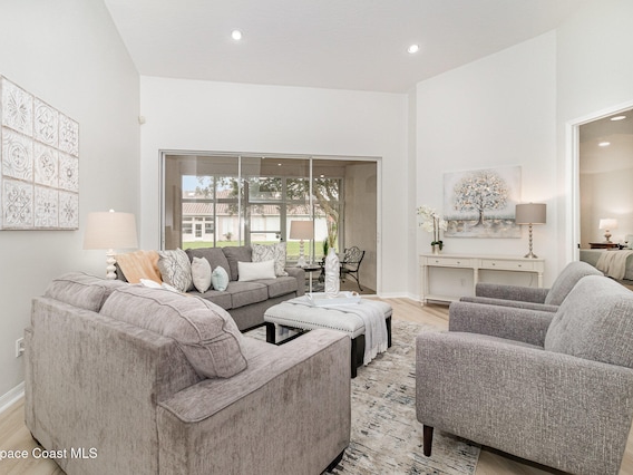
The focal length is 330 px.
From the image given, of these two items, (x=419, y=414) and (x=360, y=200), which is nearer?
(x=419, y=414)

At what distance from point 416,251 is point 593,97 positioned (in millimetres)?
2822

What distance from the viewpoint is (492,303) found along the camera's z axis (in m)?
2.53

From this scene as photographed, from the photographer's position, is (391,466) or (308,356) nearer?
(308,356)

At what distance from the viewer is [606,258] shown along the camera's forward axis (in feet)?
12.5

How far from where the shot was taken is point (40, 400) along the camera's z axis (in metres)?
1.48

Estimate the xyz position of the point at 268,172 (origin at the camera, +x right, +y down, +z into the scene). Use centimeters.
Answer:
(-80, -106, 539)

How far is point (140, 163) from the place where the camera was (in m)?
4.84

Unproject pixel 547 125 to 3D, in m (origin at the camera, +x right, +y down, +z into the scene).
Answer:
(2.93, -1.43, 4.38)

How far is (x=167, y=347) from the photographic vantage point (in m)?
0.97

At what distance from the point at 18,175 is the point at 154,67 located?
321cm

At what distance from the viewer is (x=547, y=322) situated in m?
1.99

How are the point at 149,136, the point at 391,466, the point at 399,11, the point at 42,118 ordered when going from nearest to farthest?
the point at 391,466 < the point at 42,118 < the point at 399,11 < the point at 149,136

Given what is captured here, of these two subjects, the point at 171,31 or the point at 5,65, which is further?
the point at 171,31

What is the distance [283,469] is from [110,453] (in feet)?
1.91

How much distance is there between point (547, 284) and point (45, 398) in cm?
505

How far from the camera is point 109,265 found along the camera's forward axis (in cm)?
296

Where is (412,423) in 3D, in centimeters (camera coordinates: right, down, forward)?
(55, 106, 193)

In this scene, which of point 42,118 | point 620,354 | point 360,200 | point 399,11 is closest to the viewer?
point 620,354

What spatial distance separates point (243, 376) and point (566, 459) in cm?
125

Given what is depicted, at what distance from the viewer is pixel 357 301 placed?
3067 millimetres

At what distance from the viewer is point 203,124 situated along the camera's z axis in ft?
16.5

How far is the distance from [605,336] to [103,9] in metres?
4.80
